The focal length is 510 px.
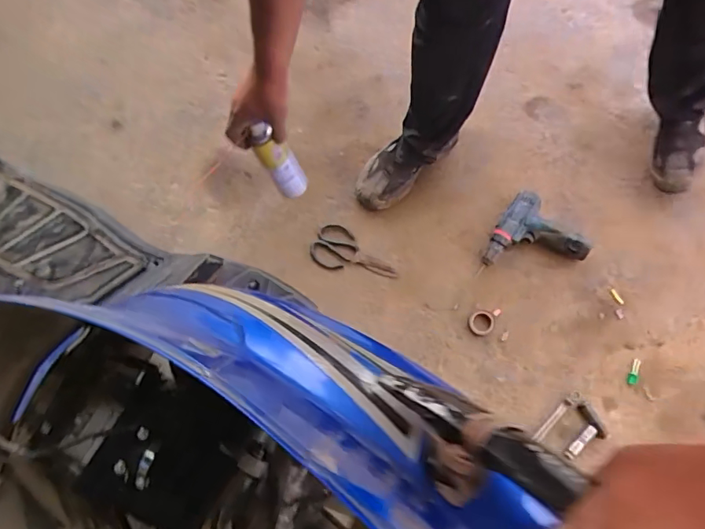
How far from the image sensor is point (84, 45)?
1.38 meters

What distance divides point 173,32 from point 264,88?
857mm

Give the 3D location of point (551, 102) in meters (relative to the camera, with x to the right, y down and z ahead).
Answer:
(0.476, -0.387, 1.229)

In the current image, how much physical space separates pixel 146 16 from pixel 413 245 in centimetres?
98.5

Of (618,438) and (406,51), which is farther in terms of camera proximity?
(406,51)

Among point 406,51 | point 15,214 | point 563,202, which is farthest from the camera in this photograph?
point 406,51

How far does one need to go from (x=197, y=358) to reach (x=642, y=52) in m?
1.29

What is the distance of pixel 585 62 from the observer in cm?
123.1

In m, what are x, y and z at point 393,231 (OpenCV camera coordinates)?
(0.094, -0.075, 1.169)

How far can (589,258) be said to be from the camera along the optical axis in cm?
111.1

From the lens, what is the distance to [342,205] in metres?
1.20

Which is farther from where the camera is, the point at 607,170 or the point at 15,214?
the point at 607,170

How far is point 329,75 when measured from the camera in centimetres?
127.6

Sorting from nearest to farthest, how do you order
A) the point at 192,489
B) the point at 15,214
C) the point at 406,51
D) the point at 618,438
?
the point at 192,489
the point at 15,214
the point at 618,438
the point at 406,51

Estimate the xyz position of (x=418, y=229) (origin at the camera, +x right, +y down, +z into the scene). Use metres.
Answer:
(0.150, -0.078, 1.162)

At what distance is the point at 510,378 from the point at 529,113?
631mm

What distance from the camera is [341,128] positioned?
1.25m

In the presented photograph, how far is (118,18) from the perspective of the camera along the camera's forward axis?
55.31 inches

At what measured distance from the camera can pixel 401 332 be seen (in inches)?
43.13

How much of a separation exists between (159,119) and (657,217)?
119.8cm

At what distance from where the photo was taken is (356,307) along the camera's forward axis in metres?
1.11

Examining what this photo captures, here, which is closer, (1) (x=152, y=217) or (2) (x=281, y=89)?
(2) (x=281, y=89)

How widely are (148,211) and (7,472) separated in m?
0.70
